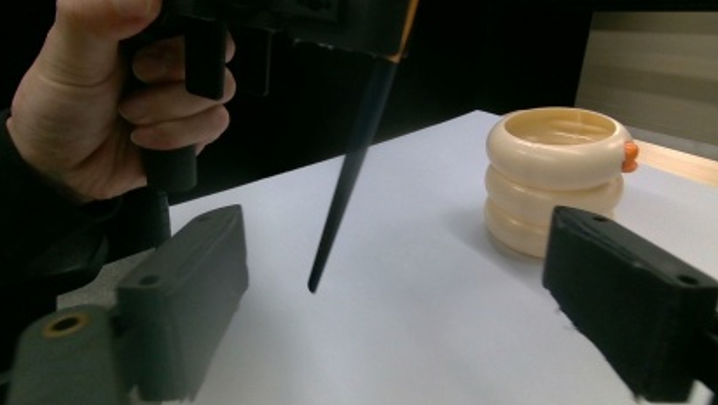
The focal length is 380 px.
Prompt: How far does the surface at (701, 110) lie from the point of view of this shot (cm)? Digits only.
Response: 121.7

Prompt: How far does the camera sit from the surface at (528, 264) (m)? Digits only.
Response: 0.304

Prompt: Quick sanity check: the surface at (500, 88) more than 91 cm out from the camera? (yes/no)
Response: Yes.

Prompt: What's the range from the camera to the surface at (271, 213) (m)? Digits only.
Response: 0.433

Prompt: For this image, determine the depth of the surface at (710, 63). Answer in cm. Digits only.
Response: 116.0

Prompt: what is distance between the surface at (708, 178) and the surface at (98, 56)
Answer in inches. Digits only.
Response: 21.1

